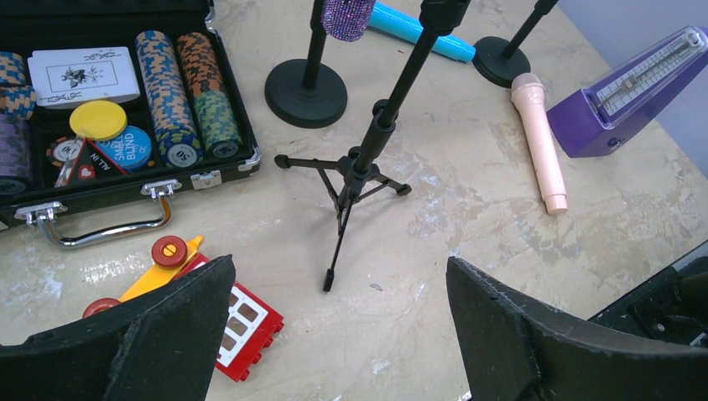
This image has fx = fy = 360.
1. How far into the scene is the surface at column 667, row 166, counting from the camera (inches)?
24.5in.
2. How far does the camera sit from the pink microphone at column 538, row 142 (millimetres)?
522mm.
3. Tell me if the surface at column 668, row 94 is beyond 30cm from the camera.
Yep.
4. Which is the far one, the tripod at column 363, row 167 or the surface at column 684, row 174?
The surface at column 684, row 174.
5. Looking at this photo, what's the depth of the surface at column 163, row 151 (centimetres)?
36.9cm.
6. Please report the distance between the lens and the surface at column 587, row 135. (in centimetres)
53.7cm.
